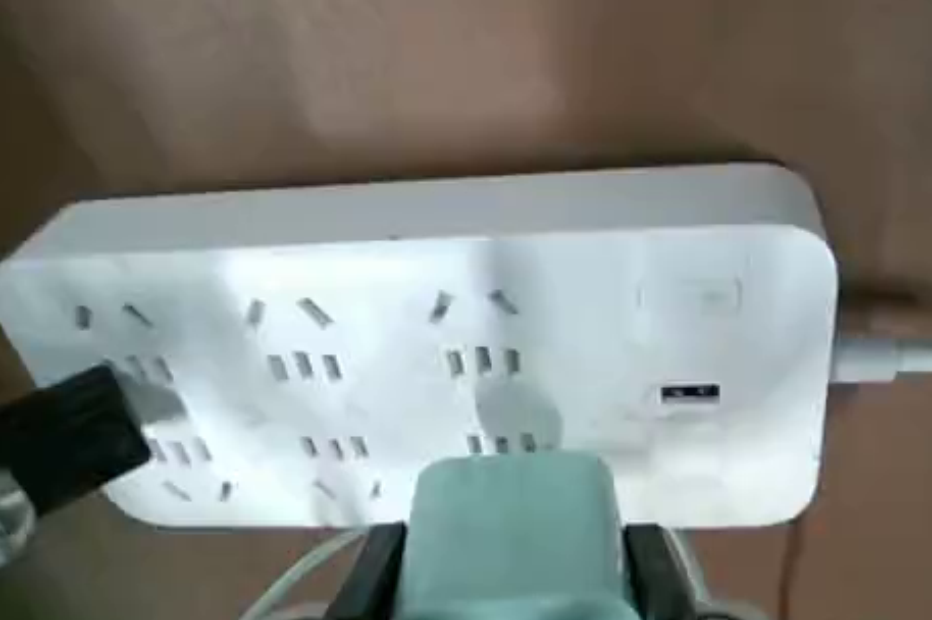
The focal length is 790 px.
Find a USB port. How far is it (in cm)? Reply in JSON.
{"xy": [690, 394], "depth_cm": 17.1}
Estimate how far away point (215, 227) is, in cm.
16.9
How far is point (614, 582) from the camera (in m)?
0.130
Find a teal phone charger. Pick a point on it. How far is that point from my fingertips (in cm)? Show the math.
Where the fingertips would meet: at (524, 553), depth ≈ 15.6 cm
Teal phone charger: at (514, 602), depth ≈ 12.6 cm
Forward = object depth − fingertip depth = 12.6 − 15.6 = -3.0 cm
Right of the fingertips ≈ 0.0 cm
Down from the fingertips ≈ -0.2 cm
Distance = √(forward² + right² + down²) = √((-3.0)² + 0.0² + (-0.2)²) = 3.0 cm
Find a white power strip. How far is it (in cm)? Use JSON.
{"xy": [627, 264], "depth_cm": 15.4}
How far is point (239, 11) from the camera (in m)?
0.159
